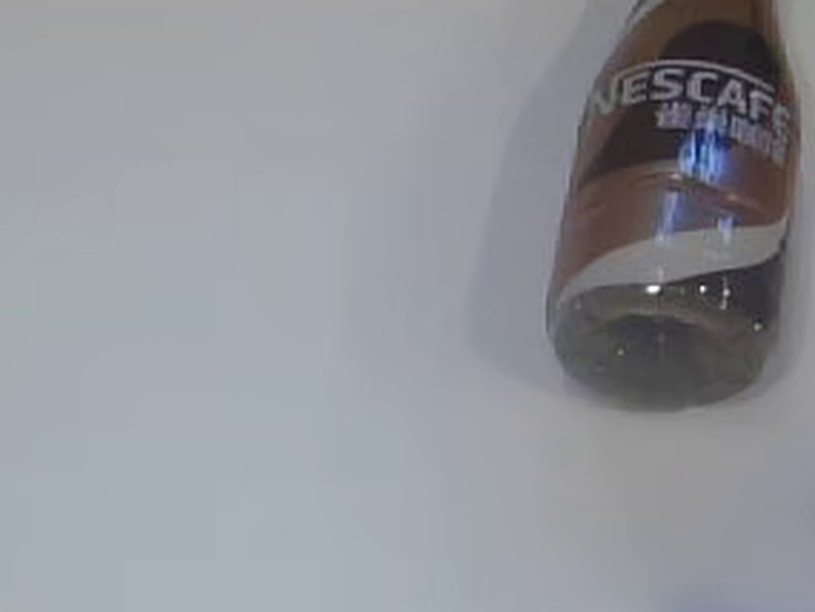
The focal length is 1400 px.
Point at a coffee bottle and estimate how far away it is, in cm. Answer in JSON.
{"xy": [664, 298], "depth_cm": 33.0}
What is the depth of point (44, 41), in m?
0.431
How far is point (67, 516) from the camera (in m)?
0.372
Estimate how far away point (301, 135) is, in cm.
41.5
